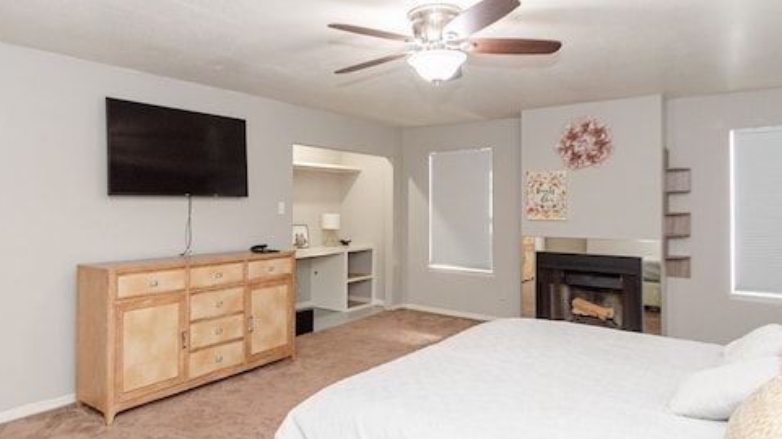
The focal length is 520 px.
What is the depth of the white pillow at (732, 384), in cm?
174.7
